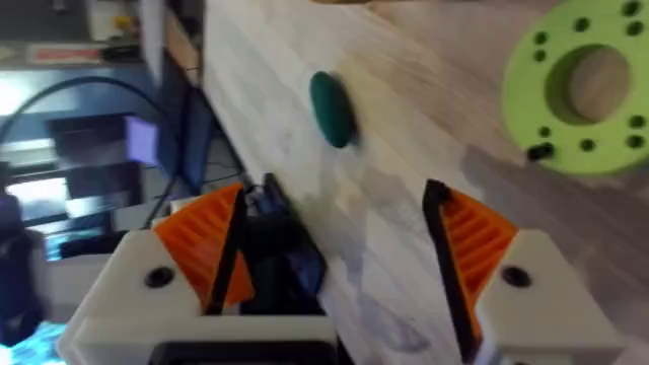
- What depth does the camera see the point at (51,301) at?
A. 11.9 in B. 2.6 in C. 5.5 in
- A.
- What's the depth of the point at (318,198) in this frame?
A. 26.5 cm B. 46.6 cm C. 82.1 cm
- B.
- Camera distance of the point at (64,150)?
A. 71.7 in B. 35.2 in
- A.
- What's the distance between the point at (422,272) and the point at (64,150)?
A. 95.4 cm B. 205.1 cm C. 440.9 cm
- B.
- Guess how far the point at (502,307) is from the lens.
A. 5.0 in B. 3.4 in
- A.
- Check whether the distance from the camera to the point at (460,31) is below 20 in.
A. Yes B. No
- A.
